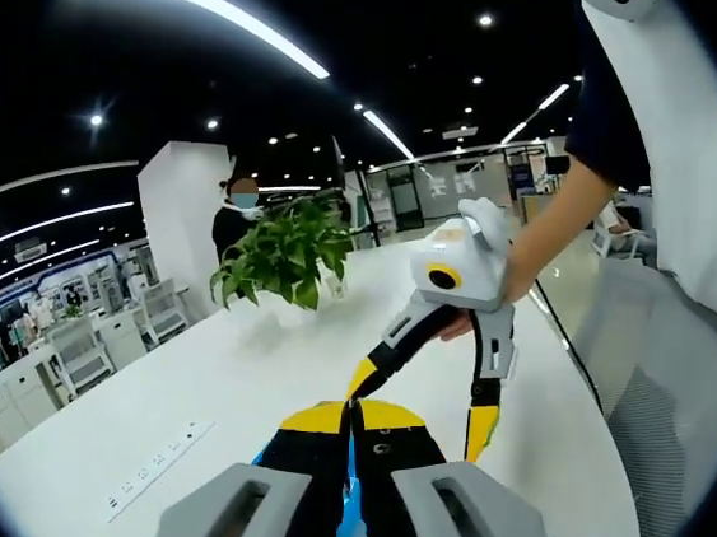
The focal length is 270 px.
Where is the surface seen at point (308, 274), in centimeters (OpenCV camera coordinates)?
(-12.2, 1.4, 65.4)

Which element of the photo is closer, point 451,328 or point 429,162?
point 451,328

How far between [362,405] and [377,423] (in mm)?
19

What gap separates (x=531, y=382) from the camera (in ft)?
0.968

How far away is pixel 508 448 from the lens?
0.686 feet

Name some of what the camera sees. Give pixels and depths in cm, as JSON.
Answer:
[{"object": "plant", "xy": [280, 260], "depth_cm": 62.5}]

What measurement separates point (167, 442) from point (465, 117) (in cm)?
608.3

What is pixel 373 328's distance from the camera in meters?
0.612

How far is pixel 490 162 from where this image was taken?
4.988 metres

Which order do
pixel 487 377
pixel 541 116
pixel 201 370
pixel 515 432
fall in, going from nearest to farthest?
pixel 487 377, pixel 515 432, pixel 201 370, pixel 541 116

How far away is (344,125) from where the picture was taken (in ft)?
14.082

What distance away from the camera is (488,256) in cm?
18.6

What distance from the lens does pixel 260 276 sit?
622mm

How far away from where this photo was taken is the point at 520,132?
4.721m

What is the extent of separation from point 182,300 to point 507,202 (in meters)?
6.043

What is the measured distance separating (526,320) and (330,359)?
0.408 metres

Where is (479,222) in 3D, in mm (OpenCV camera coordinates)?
(92, -36, 187)

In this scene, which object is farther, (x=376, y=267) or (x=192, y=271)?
(x=192, y=271)
